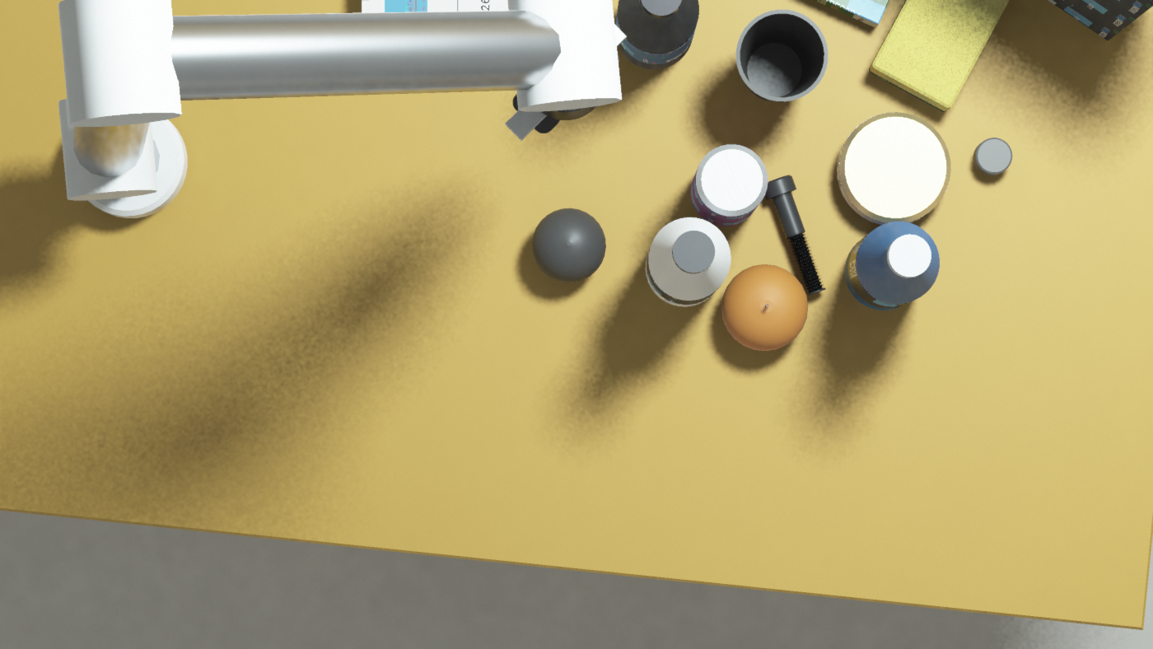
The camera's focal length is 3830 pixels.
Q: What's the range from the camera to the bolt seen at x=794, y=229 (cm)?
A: 292 cm
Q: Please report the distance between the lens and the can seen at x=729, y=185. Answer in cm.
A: 280 cm
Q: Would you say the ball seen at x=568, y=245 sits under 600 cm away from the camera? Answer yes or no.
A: yes
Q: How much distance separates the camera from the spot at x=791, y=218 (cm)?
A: 292 cm
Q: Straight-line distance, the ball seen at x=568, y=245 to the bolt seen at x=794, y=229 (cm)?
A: 18 cm
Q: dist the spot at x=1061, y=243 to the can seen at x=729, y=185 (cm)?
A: 29 cm
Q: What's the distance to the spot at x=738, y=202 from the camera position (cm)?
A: 280 cm
